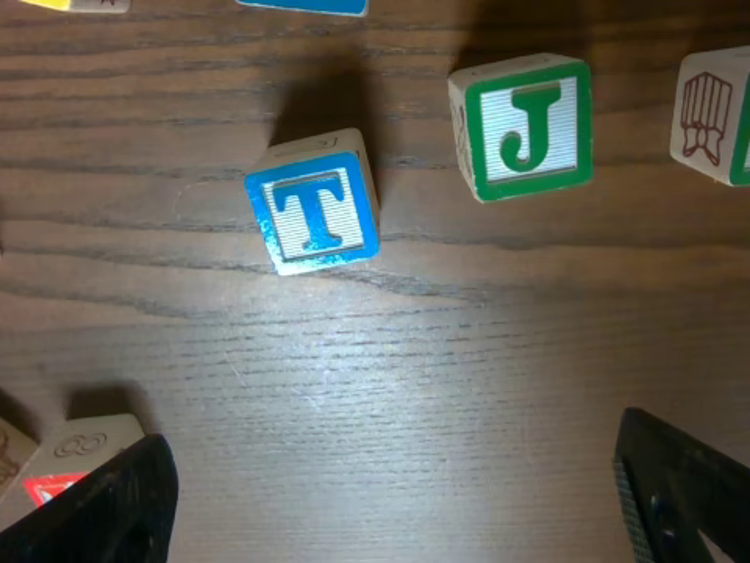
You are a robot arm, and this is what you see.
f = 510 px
(1) When pixel columns are numbered from the right, which object has the smaller column index, the small wooden cube seen at (310, 182) or the red-lettered cube seen at (94, 438)?
Solution: the small wooden cube
(2) Someone meant to say 'the right one' of the small wooden cube seen at (310, 182) and the red-lettered cube seen at (94, 438), as the camera sees them, but said 'the left one' by mistake. Which did they intend, the red-lettered cube seen at (94, 438) or the small wooden cube seen at (310, 182)?
Solution: the small wooden cube
(3) With fake shallow focus locked on the nearest part of the scene, which of the red-lettered cube seen at (94, 438) or the small wooden cube seen at (310, 182) would look softer?
Solution: the red-lettered cube
